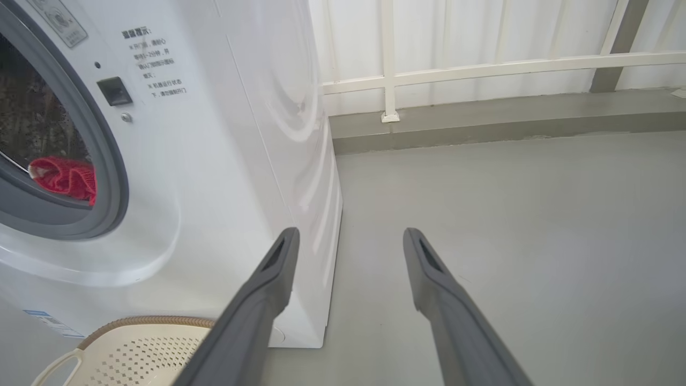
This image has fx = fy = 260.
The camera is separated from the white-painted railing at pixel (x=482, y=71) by 95.1 cm.
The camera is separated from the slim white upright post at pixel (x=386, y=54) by 93.3 cm.
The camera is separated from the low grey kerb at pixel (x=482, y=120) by 97.3 cm.
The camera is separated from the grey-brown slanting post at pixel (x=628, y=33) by 86.2 cm.
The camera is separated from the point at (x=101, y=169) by 26.8 cm.
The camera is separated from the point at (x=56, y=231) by 34.7 cm.
